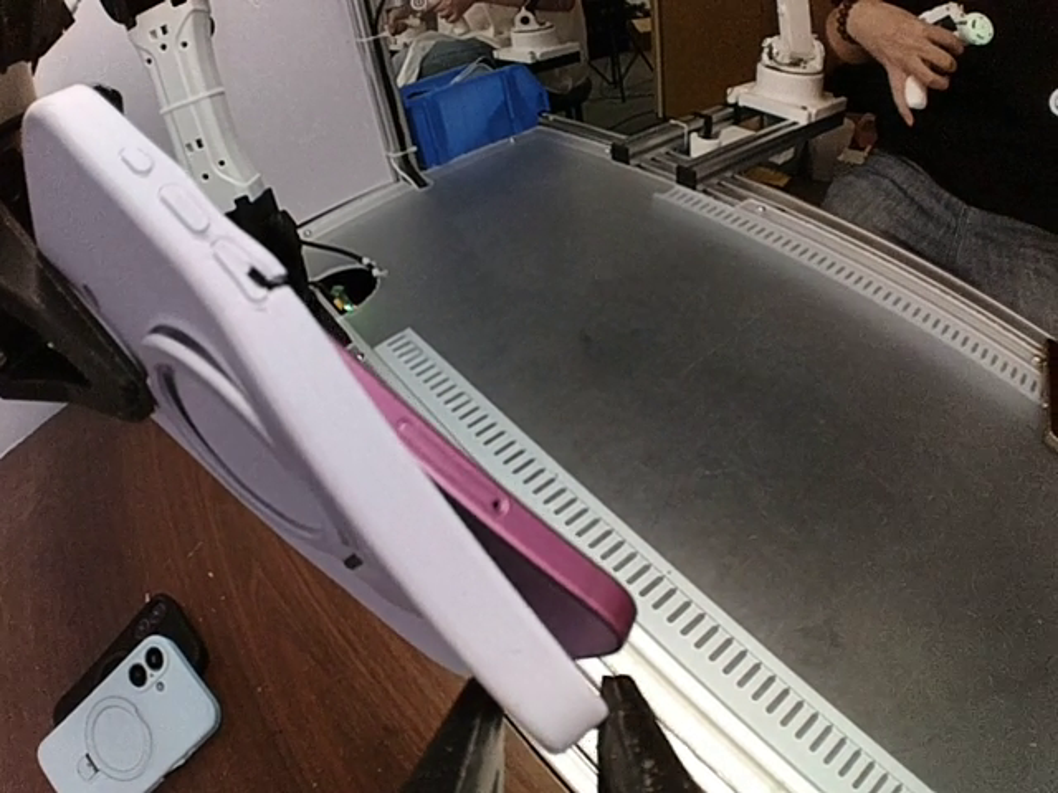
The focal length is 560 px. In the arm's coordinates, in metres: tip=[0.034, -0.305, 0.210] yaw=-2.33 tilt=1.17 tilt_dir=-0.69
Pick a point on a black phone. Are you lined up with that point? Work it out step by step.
Black phone: pixel (159, 618)
Going straight down, the gripper lands at: (549, 702)
Offset right in the picture: about -0.303 m
Offset up in the picture: about 0.075 m
Picture right, in the arm's axes = (cos(yaw), sin(yaw)) = (cos(-2.33), sin(-2.33)) = (-0.688, -0.725)
Picture up, in the arm's axes = (-sin(yaw), cos(yaw)) = (0.725, -0.688)
Move = offset right * picture right + offset up * picture up = -0.303 * (-0.688, -0.725) + 0.075 * (0.725, -0.688) = (0.263, 0.168) m
Target = tip + move = (0.034, -0.305) + (0.263, 0.168) = (0.297, -0.137) m
Distance to move = sqrt(0.263^2 + 0.168^2) = 0.312 m
Lined up (within 0.02 m)? 0.312 >= 0.02, so no
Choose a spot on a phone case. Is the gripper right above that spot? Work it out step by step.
Phone case: pixel (152, 711)
Going straight down, the gripper lands at: (549, 702)
Offset right in the picture: about -0.278 m
Offset up in the picture: about 0.008 m
Picture right, in the arm's axes = (cos(yaw), sin(yaw)) = (cos(-2.33), sin(-2.33)) = (-0.688, -0.725)
Picture up, in the arm's axes = (-sin(yaw), cos(yaw)) = (0.725, -0.688)
Move = offset right * picture right + offset up * picture up = -0.278 * (-0.688, -0.725) + 0.008 * (0.725, -0.688) = (0.197, 0.196) m
Target = tip + move = (0.034, -0.305) + (0.197, 0.196) = (0.231, -0.109) m
Distance to move = sqrt(0.197^2 + 0.196^2) = 0.278 m
Lined up (within 0.02 m)? 0.278 >= 0.02, so no
